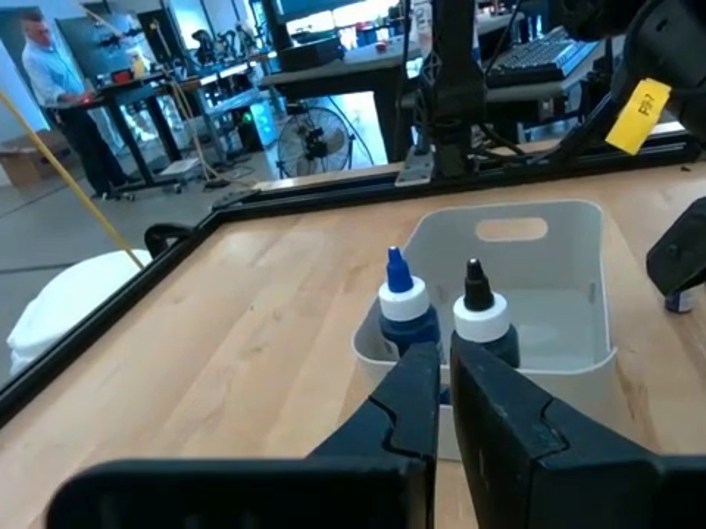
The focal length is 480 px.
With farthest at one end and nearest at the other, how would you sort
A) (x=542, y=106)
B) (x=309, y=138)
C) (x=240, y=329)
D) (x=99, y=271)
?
(x=309, y=138)
(x=99, y=271)
(x=542, y=106)
(x=240, y=329)

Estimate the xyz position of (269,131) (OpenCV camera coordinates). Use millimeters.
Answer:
(-829, -1350, 4946)

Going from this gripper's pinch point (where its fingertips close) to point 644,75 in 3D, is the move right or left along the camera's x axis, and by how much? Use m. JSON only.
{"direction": "right", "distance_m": 0.128}

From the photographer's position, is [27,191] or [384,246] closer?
[384,246]

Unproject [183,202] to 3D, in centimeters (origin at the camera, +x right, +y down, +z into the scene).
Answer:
(-132.0, -48.8, 387.1)

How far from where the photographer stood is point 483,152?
2.138ft

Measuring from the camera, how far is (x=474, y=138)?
2.218 feet

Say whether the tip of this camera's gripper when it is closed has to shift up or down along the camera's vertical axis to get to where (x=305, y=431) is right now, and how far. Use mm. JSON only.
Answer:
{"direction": "down", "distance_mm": 96}

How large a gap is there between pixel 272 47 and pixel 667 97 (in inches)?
46.47

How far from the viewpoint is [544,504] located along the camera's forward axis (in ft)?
0.18

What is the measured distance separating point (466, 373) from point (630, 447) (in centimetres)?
3.3

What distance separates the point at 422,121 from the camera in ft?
2.08

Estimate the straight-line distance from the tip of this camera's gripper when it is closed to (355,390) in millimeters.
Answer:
261

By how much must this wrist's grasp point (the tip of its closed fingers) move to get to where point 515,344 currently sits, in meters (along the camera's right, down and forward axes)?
(0.066, 0.022, 0.135)

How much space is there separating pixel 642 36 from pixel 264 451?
0.33m

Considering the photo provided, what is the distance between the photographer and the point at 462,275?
40.8 centimetres

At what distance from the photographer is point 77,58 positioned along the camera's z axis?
13.282 feet

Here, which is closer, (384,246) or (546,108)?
(384,246)

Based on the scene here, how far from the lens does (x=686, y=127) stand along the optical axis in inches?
8.54

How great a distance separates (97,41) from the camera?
4099mm

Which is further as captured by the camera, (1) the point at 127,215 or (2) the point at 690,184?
(1) the point at 127,215

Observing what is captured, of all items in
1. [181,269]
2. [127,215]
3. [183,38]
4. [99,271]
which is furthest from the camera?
[183,38]

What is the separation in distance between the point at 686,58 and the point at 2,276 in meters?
3.88

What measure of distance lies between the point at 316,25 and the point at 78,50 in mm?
3611

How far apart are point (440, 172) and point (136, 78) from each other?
4.20m

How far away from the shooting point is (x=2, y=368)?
2191 millimetres

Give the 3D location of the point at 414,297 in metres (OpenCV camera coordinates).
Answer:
(0.035, 0.019, 0.269)
